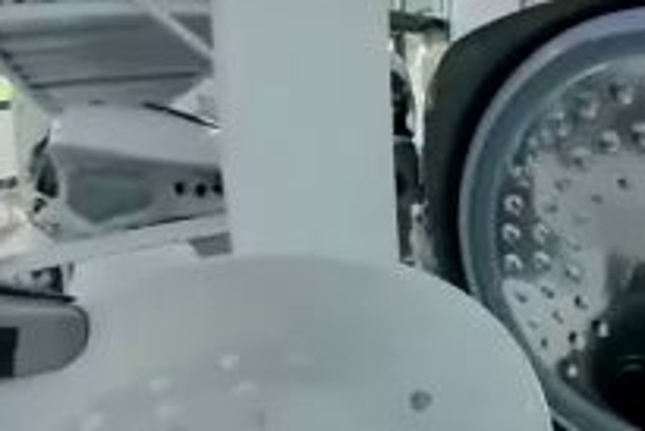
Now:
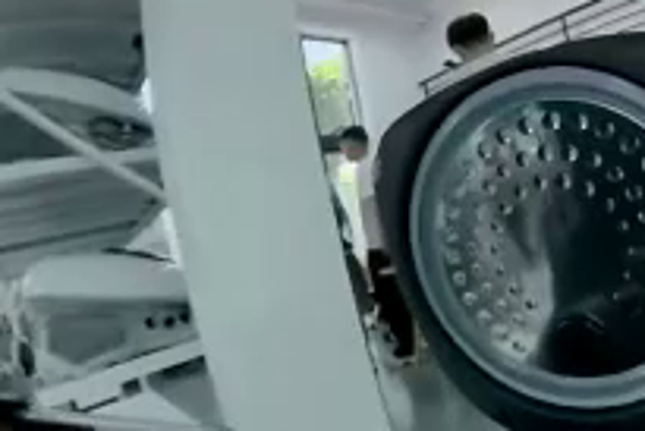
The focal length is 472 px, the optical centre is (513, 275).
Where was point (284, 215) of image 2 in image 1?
[338, 96]
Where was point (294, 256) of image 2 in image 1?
[341, 142]
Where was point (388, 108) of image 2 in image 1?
[480, 3]
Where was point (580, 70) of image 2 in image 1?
out of view
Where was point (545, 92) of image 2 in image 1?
out of view
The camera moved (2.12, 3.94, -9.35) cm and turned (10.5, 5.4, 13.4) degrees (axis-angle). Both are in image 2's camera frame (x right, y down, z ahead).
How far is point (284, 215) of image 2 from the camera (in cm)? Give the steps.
In image 1: (338, 96)
Lens distortion: too large to triangulate
Depth ~ 81.0 cm
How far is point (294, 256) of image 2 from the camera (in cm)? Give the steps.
In image 1: (341, 142)
Lens distortion: too large to triangulate
Depth ~ 82.1 cm
